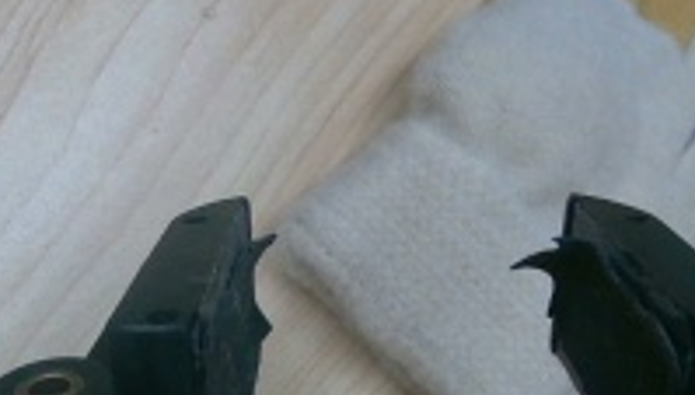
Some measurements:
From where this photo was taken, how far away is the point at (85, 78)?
7.8 inches
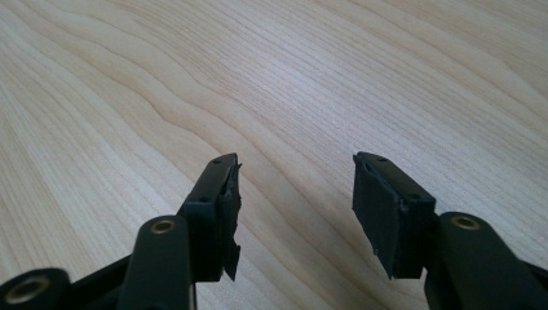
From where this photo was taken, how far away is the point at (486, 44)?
5.4 inches
